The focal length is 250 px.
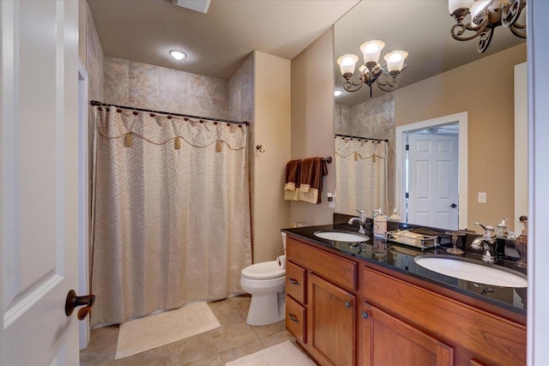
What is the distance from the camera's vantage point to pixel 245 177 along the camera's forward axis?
2.64 m

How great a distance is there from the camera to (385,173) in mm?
1813

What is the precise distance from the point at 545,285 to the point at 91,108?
2584 mm

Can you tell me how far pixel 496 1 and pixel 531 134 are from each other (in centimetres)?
134

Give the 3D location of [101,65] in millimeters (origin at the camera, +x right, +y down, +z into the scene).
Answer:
(-1688, -1148, 2396)

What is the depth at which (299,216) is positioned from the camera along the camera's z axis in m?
2.61

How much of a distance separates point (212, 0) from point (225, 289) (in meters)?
2.56

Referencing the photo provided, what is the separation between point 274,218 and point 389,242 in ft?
4.51

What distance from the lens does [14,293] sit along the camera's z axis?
17.3 inches

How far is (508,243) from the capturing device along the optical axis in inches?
45.0

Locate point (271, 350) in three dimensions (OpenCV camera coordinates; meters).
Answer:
(-0.02, 1.21, 1.78)

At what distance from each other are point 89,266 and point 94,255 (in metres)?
0.11

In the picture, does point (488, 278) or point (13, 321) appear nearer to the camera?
point (13, 321)

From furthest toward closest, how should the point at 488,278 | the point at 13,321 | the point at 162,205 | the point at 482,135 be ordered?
the point at 162,205 > the point at 482,135 > the point at 488,278 > the point at 13,321

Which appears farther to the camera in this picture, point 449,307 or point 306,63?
point 306,63

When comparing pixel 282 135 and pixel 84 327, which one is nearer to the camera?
pixel 84 327

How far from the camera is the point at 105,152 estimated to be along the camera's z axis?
2072 mm

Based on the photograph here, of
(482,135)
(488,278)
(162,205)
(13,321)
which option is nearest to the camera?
(13,321)

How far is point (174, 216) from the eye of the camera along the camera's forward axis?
7.66 ft

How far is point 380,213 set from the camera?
1.71 meters

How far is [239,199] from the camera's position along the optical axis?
2.61 meters

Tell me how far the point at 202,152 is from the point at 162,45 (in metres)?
1.10

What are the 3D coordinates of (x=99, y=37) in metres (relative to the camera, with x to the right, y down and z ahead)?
(-1.59, -1.33, 2.24)
